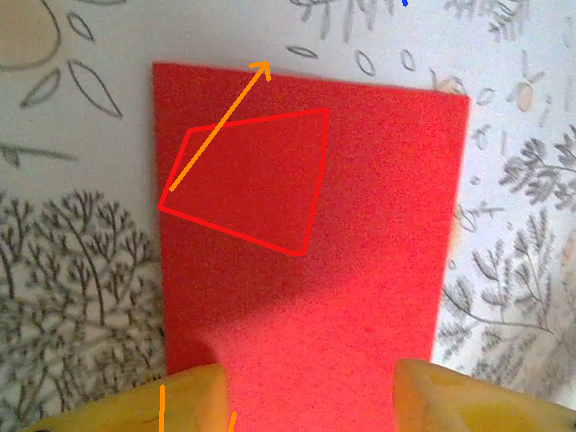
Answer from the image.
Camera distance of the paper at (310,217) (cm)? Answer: 10.1 cm
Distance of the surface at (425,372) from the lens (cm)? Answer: 8.0 cm
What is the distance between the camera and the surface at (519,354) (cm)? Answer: 19.8 cm
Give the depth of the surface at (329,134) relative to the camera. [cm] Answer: 9.9 cm
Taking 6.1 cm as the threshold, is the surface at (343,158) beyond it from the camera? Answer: yes
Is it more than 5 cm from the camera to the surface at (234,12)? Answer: yes
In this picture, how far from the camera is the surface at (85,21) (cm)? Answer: 6.8 cm
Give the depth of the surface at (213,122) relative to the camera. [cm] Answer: 8.2 cm
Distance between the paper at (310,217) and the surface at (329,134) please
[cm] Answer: 2.0 cm
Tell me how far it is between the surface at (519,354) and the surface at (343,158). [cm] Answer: 16.0 cm
